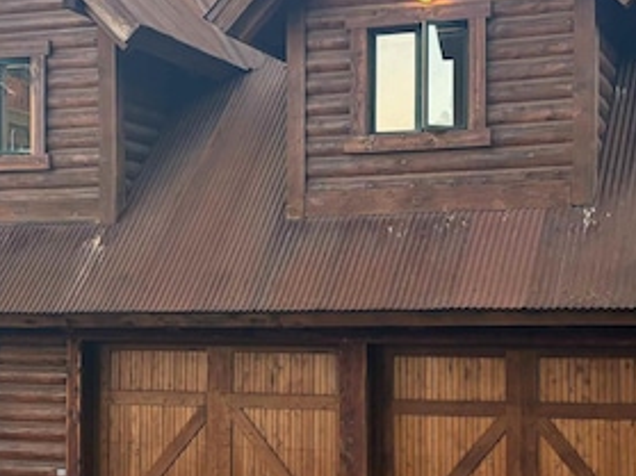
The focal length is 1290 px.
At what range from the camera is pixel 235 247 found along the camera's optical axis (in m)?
12.8

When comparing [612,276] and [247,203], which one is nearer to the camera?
[612,276]

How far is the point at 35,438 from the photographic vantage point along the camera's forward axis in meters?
13.5

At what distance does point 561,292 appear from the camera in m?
11.0

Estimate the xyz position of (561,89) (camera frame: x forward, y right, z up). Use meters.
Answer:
(12.43, 2.31, 1.40)

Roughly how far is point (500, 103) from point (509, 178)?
75cm

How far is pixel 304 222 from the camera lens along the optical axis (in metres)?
13.0

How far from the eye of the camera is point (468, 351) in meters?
12.1

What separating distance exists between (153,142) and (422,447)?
4910mm

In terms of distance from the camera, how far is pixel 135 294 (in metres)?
12.5

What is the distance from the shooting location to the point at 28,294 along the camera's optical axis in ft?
42.5

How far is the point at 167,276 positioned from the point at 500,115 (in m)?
3.59

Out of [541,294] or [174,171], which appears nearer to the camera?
[541,294]

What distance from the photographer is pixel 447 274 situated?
1164 cm

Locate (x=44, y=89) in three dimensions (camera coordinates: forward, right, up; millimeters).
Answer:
(14236, -3008, 1625)

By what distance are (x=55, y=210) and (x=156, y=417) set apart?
8.46 ft

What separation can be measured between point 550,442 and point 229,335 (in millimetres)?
3362

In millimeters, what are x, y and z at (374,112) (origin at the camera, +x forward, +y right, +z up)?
(13109, 572, 1256)

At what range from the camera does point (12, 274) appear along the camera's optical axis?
13346 millimetres

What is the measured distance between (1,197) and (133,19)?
2.55 meters
